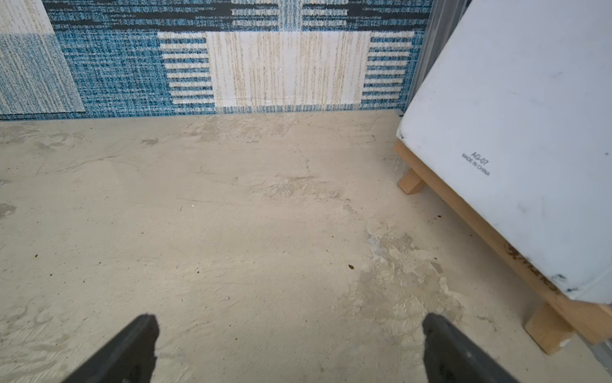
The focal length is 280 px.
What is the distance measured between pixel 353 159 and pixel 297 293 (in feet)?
0.649

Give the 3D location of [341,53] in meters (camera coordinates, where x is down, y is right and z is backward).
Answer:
(-0.209, 0.056, -0.443)

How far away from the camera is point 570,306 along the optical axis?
0.589 ft

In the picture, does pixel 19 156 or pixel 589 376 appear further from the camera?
pixel 19 156

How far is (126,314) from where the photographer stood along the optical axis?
20.0 centimetres

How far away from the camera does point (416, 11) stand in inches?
16.68

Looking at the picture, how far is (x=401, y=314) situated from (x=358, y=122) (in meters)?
0.296

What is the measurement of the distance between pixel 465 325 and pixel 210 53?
1.443ft

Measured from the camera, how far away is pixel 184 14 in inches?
14.82

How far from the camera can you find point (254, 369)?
0.184m

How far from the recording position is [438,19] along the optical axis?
416mm

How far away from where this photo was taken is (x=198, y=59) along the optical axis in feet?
1.357

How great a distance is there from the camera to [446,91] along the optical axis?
0.769 ft

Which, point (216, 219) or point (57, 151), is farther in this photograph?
point (57, 151)

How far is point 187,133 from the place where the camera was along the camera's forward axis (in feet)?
1.269

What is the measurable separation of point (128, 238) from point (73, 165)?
0.154 metres

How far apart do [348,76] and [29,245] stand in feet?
1.488

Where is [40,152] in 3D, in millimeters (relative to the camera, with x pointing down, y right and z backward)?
(-46, -341, -331)

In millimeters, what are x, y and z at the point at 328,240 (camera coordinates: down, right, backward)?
(42, 20, -266)

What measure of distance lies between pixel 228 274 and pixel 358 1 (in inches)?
15.62

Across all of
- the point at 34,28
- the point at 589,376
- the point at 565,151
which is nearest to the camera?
the point at 565,151

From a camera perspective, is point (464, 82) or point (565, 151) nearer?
point (565, 151)

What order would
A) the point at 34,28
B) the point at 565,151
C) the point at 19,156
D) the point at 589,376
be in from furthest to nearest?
the point at 34,28 > the point at 19,156 > the point at 589,376 > the point at 565,151
